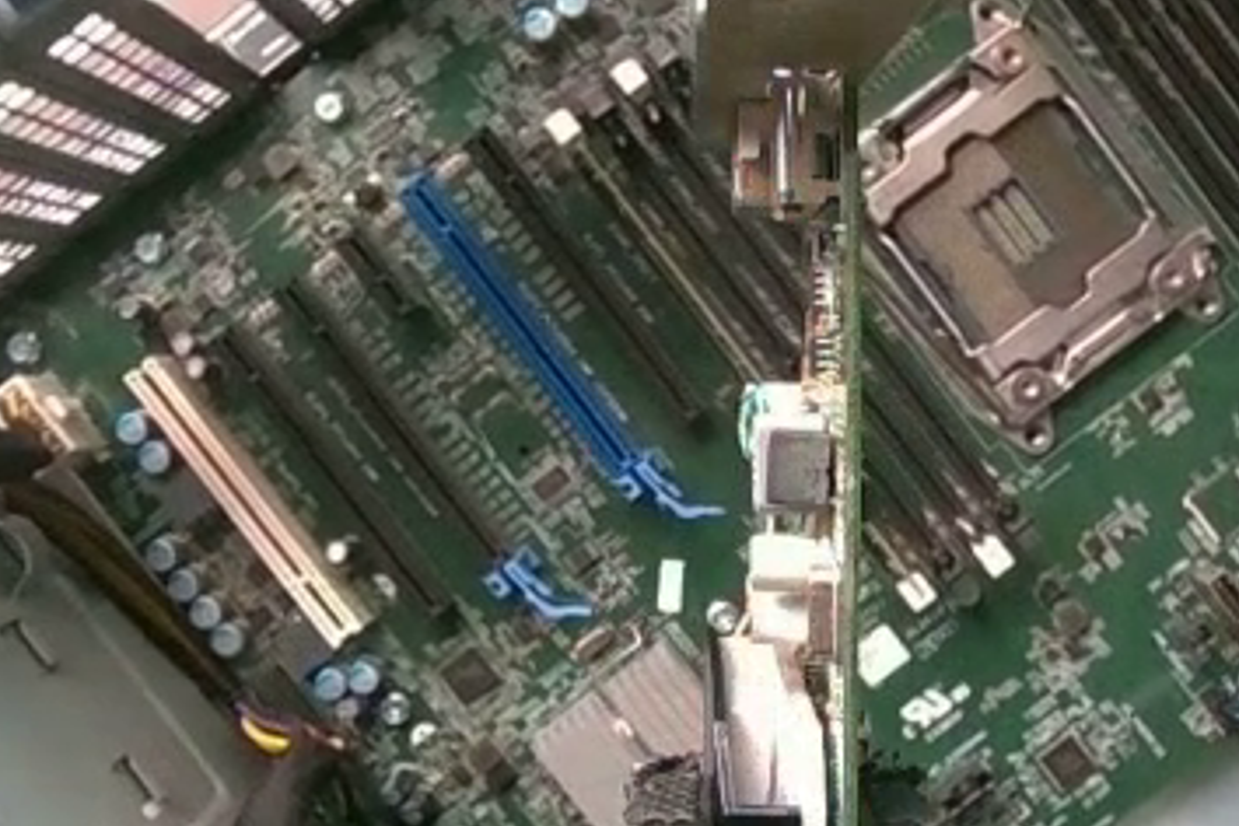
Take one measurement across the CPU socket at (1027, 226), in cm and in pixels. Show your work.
Real size ≈ 8.3 cm
Edges: (921, 94), (1125, 347)
Size in pixels = √((1125 − 921)² + (347 − 94)²) = 325 px
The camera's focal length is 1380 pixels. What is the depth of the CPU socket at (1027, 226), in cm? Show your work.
Distance = focal length × real size / size in pixels = 1380 × 8.3 / 325 = 35.2 cm
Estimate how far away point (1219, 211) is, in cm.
35.3
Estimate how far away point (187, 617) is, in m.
0.35
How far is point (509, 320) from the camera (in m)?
0.34
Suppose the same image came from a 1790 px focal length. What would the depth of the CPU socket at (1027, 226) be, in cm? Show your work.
Distance = focal length × real size / size in pixels = 1790 × 8.3 / 325 = 45.7 cm
